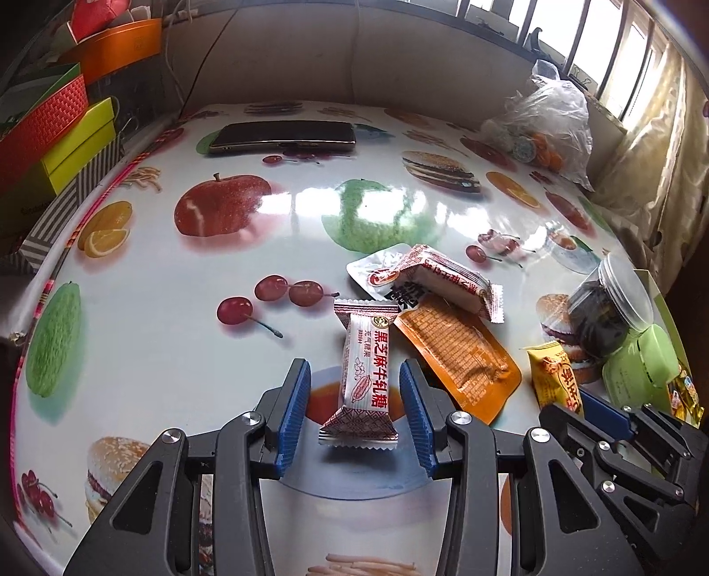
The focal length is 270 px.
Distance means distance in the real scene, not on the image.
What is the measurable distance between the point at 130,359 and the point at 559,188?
57.8 centimetres

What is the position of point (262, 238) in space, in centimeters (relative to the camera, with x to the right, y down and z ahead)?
(-6.0, -4.0, 17.3)

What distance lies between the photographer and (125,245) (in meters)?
0.153

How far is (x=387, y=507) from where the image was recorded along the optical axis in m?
0.095

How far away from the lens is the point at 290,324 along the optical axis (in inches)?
5.58

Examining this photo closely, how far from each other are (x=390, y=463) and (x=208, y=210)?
0.208m

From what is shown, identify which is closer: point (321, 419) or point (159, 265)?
point (321, 419)

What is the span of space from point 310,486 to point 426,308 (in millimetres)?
112

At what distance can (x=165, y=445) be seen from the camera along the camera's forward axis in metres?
0.059

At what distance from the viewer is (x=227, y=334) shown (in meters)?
0.133

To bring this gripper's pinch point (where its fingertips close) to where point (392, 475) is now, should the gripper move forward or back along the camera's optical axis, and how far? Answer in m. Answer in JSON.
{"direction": "back", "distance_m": 0.026}

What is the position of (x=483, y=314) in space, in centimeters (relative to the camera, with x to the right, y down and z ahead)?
(7.7, 1.0, 14.7)

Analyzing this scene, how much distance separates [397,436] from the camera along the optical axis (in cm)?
10.7

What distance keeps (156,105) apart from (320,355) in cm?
54.5

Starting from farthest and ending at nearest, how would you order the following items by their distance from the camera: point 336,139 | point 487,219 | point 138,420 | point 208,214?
point 336,139
point 487,219
point 208,214
point 138,420

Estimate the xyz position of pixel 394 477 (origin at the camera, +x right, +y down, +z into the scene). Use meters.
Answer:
(0.019, 0.082, 0.104)

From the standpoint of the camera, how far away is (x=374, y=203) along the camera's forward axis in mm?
211

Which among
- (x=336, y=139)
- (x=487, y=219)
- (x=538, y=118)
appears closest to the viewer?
(x=487, y=219)

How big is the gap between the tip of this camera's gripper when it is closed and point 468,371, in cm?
6.2

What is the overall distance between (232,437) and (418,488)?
8.8 cm

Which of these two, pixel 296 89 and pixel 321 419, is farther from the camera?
pixel 296 89

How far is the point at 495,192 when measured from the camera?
26.5 centimetres

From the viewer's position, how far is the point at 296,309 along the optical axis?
5.80 inches

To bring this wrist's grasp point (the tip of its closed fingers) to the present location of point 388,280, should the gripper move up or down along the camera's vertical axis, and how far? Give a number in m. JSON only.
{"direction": "up", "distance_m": 0.045}

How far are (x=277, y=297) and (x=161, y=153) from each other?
0.897 ft

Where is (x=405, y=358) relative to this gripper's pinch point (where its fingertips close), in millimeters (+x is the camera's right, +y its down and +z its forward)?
(28, -3, 9)

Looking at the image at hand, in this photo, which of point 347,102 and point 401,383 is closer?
point 401,383
